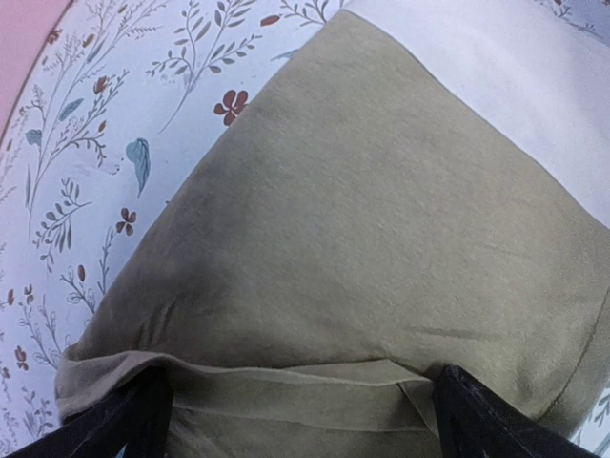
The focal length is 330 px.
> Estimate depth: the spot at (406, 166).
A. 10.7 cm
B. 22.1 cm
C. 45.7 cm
A
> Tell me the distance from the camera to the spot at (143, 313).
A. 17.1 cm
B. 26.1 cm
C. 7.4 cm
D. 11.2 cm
D
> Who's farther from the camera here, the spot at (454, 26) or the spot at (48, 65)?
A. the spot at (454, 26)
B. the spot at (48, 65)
B
